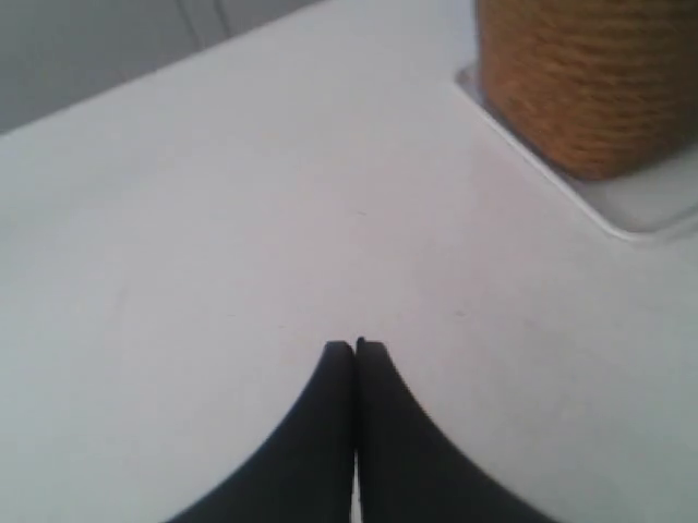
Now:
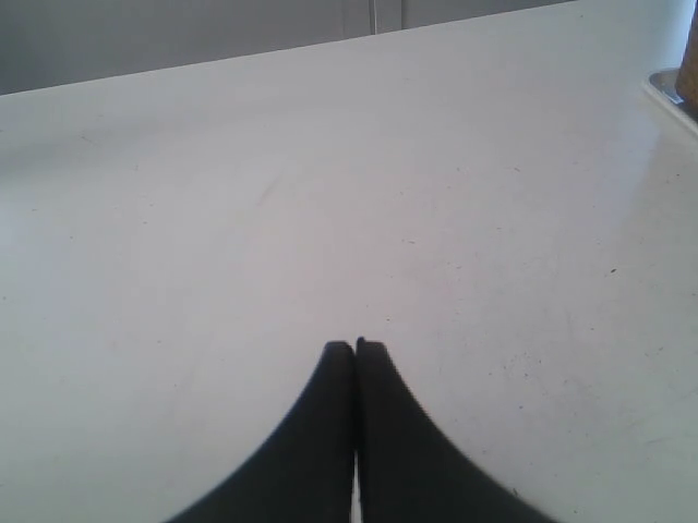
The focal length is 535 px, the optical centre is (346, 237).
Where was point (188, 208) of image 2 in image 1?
[50, 344]
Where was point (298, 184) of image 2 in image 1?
[163, 286]
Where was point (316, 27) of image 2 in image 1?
[148, 70]
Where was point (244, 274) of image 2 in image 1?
[127, 417]
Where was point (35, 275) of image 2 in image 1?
out of view
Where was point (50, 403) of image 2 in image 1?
out of view
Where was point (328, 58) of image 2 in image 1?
[168, 107]
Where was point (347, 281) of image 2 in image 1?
[232, 400]
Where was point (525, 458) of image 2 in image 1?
out of view
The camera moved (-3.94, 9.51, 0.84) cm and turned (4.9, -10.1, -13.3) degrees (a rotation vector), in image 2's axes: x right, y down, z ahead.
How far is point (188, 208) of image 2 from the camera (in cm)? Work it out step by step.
In image 1: (50, 344)
Lens distortion: small
Without the rotation = (50, 344) rotated by (-4.9, 10.1, 13.3) degrees = (139, 325)
Disparity in y = 325 - 208 = 117 px
Pixels from centre = 325 - 237 = 88 px
Depth = (focal length · move down - pixels from centre · move ahead) / disparity = (535 · 9.51 - 88 · 0.84) / 117 = (5087.85 - 73.92) / 117 = 5013.93 / 117 = 42.9 cm
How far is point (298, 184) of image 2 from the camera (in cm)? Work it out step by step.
In image 1: (163, 286)
Lens distortion: small
Without the rotation = (163, 286) rotated by (-4.9, 10.1, 13.3) degrees = (250, 298)
Disparity in y = 298 - 184 = 114 px
Pixels from centre = 298 - 237 = 61 px
Depth = (focal length · move down - pixels from centre · move ahead) / disparity = (535 · 9.51 - 61 · 0.84) / 114 = (5087.85 - 51.24) / 114 = 5036.61 / 114 = 44.2 cm
